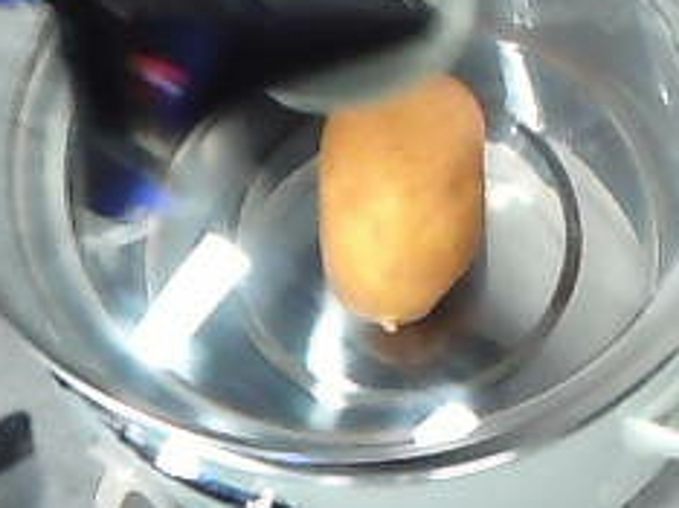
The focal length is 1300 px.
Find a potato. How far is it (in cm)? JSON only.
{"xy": [398, 161], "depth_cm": 42.9}
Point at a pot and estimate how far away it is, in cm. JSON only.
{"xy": [309, 442], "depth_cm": 36.6}
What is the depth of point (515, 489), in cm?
37.6
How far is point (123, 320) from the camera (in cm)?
41.2
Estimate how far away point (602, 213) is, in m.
0.487
